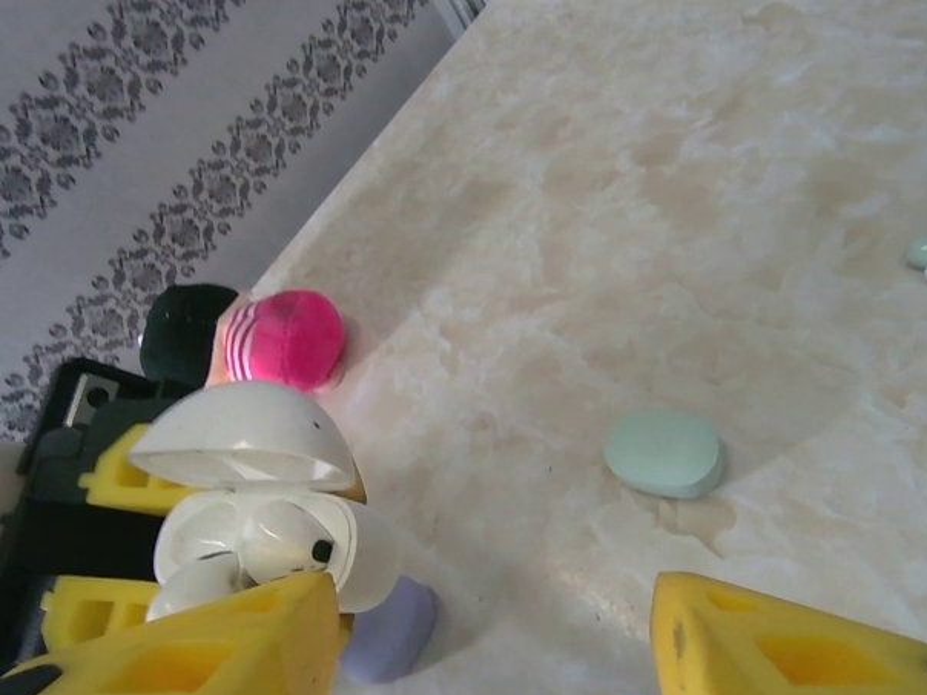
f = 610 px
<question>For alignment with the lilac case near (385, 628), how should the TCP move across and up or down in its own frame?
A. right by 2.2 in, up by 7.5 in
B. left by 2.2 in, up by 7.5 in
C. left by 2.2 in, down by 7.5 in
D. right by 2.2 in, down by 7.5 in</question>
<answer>C</answer>
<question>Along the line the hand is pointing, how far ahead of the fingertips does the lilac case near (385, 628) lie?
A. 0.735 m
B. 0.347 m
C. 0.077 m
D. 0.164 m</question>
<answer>D</answer>
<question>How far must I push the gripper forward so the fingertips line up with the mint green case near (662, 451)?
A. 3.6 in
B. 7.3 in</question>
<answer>B</answer>
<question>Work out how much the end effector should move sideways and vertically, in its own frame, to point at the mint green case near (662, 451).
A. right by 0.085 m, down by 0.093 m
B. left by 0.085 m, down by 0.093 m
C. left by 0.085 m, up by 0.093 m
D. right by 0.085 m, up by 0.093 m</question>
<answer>A</answer>
